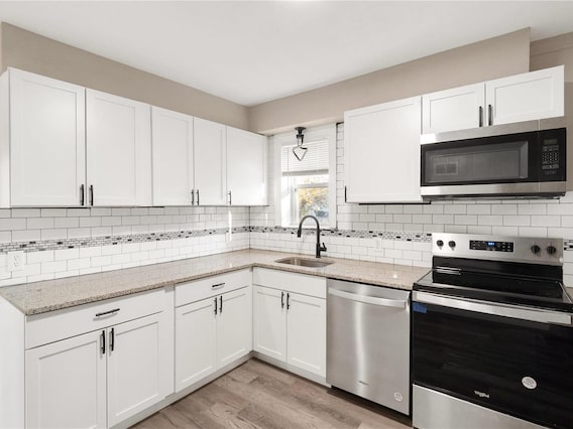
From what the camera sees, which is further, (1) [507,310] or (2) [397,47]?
(2) [397,47]

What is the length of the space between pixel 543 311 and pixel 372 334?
98 cm

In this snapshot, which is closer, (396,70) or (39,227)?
(39,227)

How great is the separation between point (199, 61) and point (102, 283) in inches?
73.1

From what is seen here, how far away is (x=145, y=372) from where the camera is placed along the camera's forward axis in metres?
2.09

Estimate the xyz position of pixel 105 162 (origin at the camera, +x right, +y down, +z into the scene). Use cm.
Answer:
(-130, -37, 221)

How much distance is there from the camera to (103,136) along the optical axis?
220cm

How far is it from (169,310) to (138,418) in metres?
0.73

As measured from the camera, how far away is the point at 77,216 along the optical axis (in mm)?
2344

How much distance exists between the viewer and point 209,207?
136 inches

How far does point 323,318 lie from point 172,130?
6.57ft

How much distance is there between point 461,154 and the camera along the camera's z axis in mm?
2193

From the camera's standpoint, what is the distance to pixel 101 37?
2.14m

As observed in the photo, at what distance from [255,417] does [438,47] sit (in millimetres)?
2980

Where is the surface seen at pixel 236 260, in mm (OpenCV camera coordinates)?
(-494, 449, 3093)

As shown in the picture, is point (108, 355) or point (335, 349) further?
point (335, 349)

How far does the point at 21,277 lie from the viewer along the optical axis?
204 cm

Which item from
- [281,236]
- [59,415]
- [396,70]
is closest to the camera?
[59,415]

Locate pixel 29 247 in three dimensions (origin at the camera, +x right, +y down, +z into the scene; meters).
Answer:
(-1.75, 0.22, 2.09)

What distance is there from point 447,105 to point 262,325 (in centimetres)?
233

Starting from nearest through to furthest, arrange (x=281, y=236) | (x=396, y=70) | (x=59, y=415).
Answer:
(x=59, y=415), (x=396, y=70), (x=281, y=236)

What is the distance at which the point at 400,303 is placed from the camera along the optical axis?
2138mm

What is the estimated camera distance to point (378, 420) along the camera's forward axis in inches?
86.8
